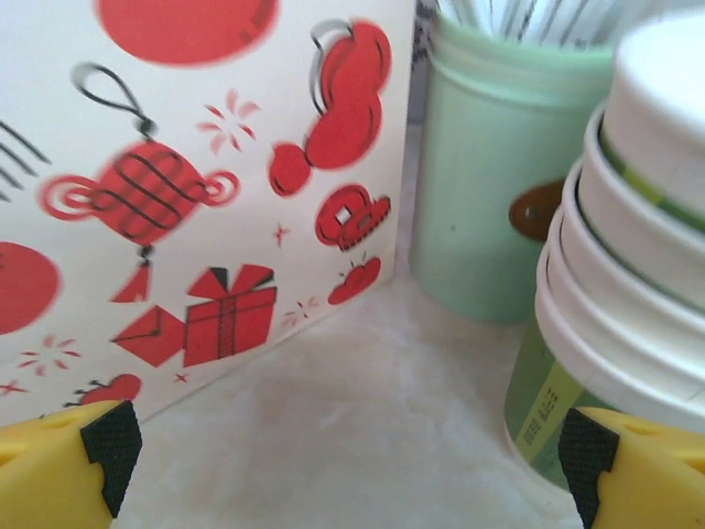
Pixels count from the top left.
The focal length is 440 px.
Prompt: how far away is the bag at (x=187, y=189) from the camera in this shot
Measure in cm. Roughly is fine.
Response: About 16 cm.

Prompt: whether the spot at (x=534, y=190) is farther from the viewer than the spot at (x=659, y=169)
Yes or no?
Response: Yes.

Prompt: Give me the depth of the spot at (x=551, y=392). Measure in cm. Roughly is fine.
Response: The camera is 15 cm from the spot at (x=551, y=392).

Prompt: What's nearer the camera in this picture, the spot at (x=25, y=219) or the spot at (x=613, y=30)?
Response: It's the spot at (x=25, y=219).

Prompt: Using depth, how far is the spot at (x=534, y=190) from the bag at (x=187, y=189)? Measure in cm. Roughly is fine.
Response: Roughly 15 cm.

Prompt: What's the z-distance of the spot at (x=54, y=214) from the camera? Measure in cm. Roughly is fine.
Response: Around 14 cm.

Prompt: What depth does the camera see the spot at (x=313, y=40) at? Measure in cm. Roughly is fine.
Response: I'd estimate 16 cm.

